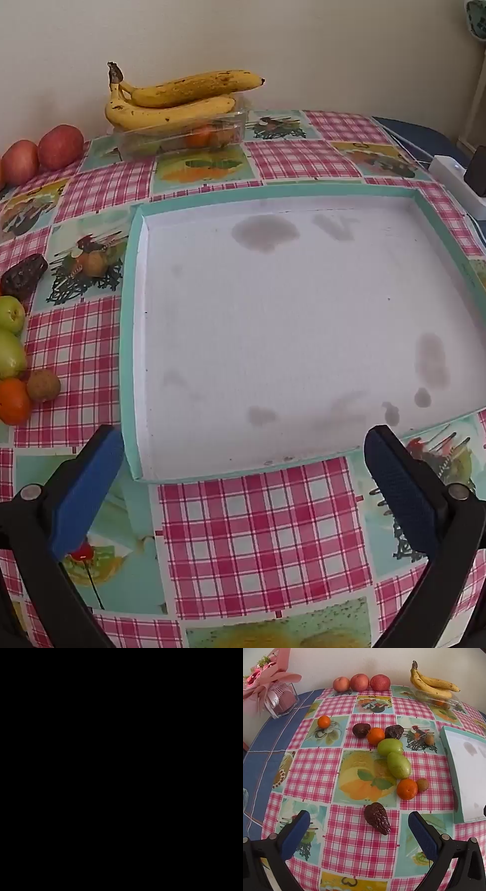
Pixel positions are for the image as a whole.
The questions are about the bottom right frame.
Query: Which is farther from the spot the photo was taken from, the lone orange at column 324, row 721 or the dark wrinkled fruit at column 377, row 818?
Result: lone orange
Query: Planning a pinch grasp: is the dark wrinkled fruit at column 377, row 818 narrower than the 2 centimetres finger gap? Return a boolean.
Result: false
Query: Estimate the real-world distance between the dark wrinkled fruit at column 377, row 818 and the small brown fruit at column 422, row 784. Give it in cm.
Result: 9.7
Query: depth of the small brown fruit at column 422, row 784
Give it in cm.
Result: 18.2
